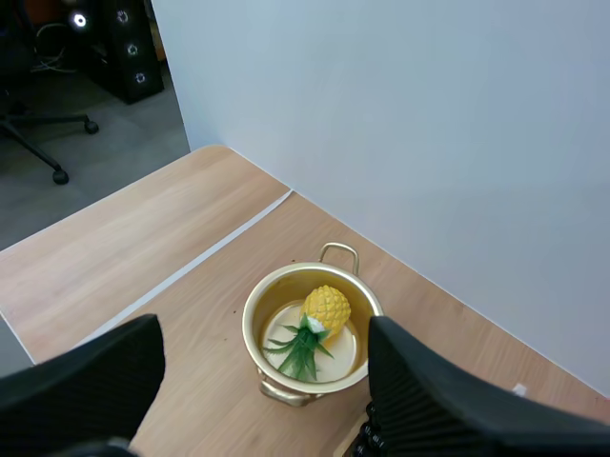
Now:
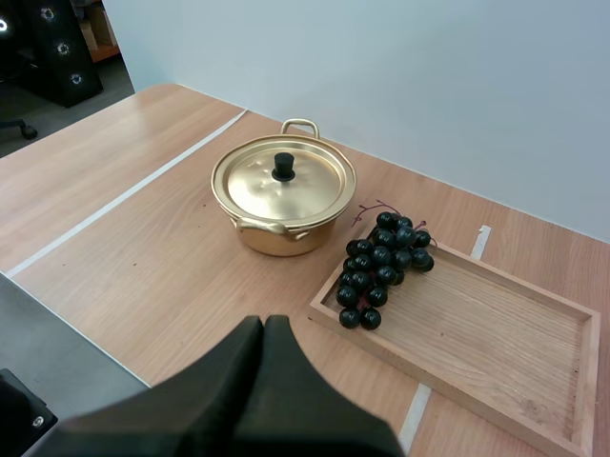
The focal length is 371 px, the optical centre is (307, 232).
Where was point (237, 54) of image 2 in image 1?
[290, 142]
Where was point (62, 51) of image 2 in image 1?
[131, 52]
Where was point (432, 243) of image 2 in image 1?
hidden
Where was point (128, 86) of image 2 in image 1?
hidden
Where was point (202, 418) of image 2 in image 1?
on the gripper
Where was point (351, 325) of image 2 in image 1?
out of view
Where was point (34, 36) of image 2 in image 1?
[108, 37]
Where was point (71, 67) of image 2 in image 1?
[137, 66]
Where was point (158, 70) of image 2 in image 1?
[212, 130]
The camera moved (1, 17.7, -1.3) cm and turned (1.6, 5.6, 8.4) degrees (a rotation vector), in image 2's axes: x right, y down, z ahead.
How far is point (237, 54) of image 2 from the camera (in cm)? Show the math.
Same point in image 1: (290, 142)
Lens distortion: small
With the camera's turn undone = (290, 142) rotated by (-1.6, -5.6, -8.4) degrees = (241, 158)
Shift in y = 158 − 54 = 104 px
Pixels from centre = 158 − 232 = -74 px
Depth = (focal length × move down − pixels from centre × move ahead) / shift = (371 × 17.7 − (-74) × (-1.3)) / 104 = (6566.7 − 96.2) / 104 = 6470.5 / 104 = 62.2 cm
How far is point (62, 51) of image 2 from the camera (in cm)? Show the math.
Same point in image 1: (131, 52)
Lens distortion: small
With the camera's turn undone = (131, 52) rotated by (-1.6, -5.6, -8.4) degrees = (62, 86)
Shift in y = 86 − 51 = 35 px
Pixels from centre = 86 − 232 = -146 px
Depth = (focal length × move down − pixels from centre × move ahead) / shift = (371 × 17.7 − (-146) × (-1.3)) / 35 = (6566.7 − 189.8) / 35 = 6376.9 / 35 = 182.2 cm
